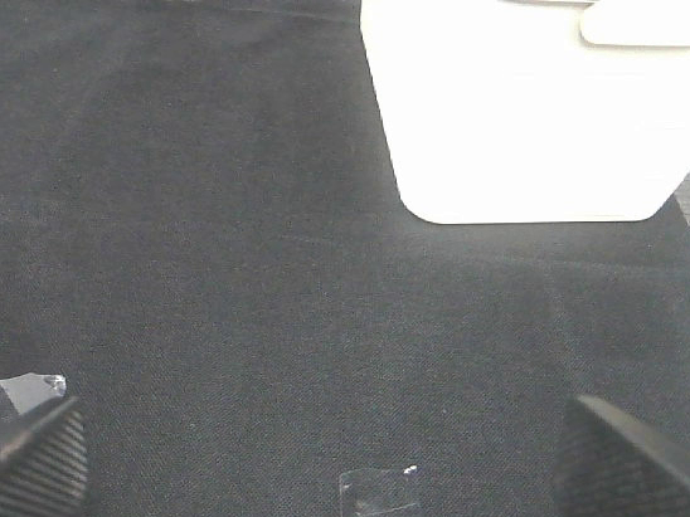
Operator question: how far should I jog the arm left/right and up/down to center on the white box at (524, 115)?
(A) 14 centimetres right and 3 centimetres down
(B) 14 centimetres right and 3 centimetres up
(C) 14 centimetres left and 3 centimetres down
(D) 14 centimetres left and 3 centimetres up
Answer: B
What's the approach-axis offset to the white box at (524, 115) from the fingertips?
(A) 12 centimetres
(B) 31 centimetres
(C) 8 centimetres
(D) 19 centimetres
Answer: B
